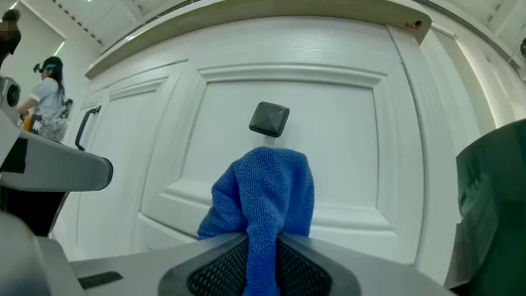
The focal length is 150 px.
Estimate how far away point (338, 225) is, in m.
0.107
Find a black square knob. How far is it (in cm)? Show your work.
Location: (270, 117)
Edge pixels: (263, 135), (274, 103)
Size in the image = √((274 − 263)² + (135 − 103)²) = 34 px
True size ≈ 3.0 cm
Distance from the camera = focal length × true size ÷ size in the image = 150 × 3.0 ÷ 34 = 13.2 cm
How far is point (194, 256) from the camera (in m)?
0.062
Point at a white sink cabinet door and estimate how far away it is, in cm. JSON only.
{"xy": [343, 148], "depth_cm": 12.6}
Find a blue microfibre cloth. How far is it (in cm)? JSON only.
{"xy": [261, 218], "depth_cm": 9.8}
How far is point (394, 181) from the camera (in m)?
0.106
